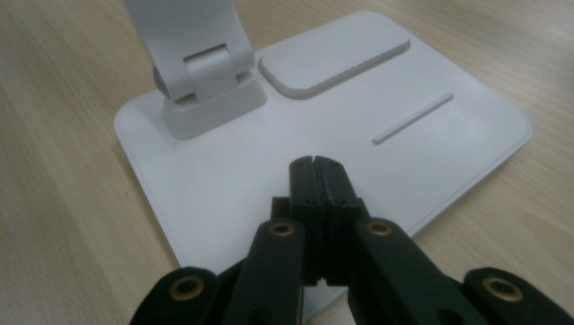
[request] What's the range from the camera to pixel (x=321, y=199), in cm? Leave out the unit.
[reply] 8.0
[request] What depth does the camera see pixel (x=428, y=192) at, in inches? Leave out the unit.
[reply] 4.7
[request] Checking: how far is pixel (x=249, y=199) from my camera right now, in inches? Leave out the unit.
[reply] 3.9
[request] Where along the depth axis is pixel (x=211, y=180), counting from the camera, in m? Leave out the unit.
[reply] 0.105
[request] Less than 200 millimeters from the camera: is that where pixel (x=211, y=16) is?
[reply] yes
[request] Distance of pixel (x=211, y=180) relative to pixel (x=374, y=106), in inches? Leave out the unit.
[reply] 3.3
